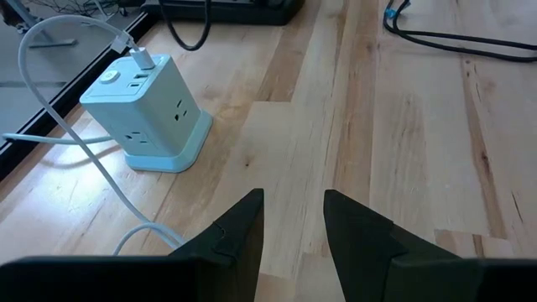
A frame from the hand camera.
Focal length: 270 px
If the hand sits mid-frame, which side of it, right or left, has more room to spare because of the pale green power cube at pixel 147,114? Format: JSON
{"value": "right"}
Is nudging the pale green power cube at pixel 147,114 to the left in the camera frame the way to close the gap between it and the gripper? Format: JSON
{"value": "no"}
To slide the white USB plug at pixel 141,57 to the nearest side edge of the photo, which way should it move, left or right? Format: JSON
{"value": "left"}
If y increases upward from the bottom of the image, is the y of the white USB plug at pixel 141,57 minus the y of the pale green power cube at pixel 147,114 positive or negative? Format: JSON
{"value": "positive"}
